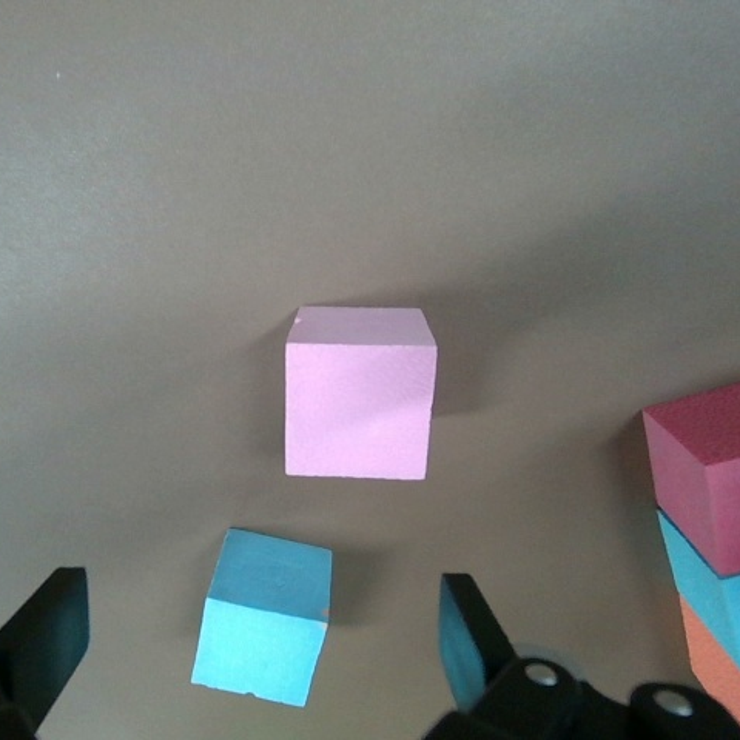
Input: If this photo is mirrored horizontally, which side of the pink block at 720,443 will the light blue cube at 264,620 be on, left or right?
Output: right
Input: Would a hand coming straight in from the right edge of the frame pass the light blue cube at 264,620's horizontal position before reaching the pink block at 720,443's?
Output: no
